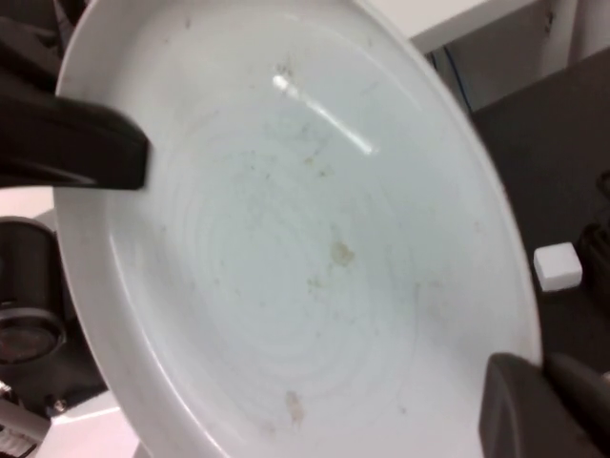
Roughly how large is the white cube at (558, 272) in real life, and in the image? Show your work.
Physical span ~ 4.0 cm
Edge pixels: (554, 246), (562, 289)
Span in pixels = sqrt((562 - 554)**2 + (289 - 246)**2) = 44 px
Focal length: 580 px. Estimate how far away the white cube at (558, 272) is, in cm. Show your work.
Distance = focal length * physical span / span in pixels = 580 * 4.0 / 44 = 52.7 cm
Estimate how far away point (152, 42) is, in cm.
18.3
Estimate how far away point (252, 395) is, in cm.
20.8
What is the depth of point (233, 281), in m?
0.20
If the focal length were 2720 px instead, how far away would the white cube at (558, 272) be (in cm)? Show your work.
Distance = focal length * physical span / span in pixels = 2720 * 4.0 / 44 = 247.3 cm
